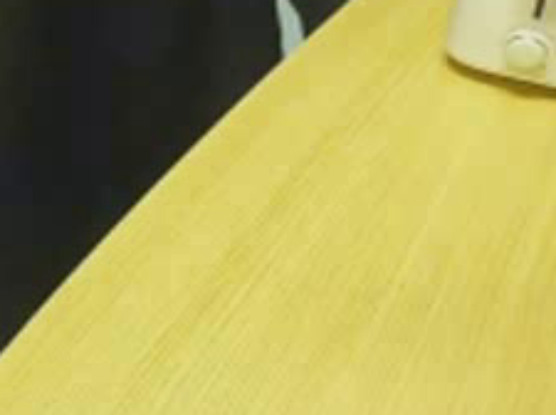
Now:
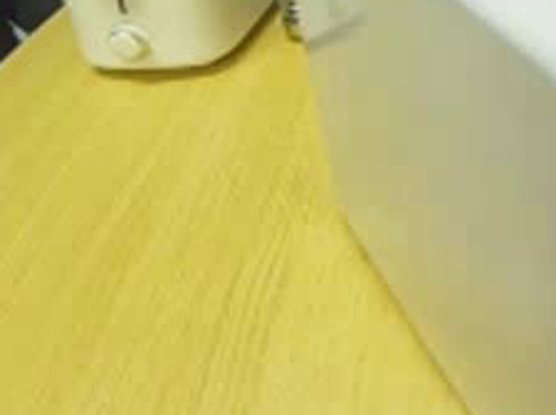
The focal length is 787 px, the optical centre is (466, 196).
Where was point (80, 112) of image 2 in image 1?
[440, 108]
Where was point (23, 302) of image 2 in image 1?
[449, 351]
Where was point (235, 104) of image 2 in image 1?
out of view
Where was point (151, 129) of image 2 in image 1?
[554, 158]
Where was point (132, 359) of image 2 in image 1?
out of view
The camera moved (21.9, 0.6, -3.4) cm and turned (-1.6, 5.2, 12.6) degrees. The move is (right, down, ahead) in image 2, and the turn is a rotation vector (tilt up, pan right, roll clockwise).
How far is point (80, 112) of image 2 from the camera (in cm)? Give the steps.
Same point in image 1: (440, 108)
Lens distortion: too large to triangulate
Depth ≈ 52.8 cm
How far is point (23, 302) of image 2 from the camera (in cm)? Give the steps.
Same point in image 1: (449, 351)
Lens distortion: too large to triangulate
Depth ≈ 37.8 cm
